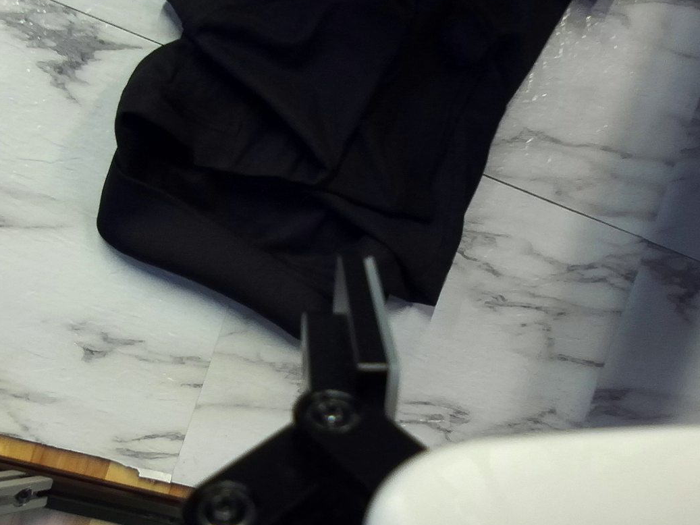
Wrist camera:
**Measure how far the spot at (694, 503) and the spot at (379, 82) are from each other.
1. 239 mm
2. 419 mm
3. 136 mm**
2. 419 mm

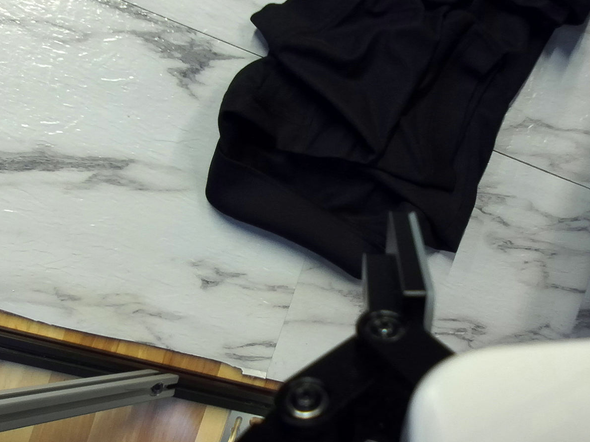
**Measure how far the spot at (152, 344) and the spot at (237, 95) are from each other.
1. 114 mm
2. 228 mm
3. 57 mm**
2. 228 mm

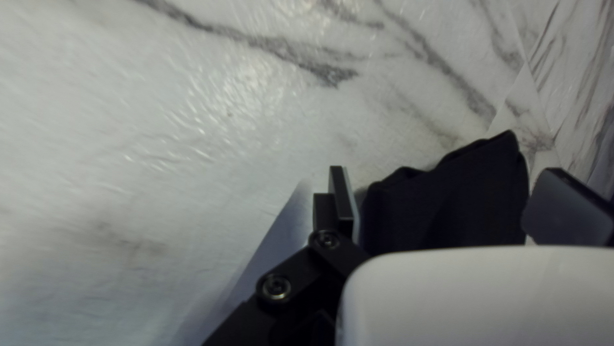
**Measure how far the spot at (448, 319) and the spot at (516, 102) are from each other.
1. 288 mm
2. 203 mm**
1. 288 mm

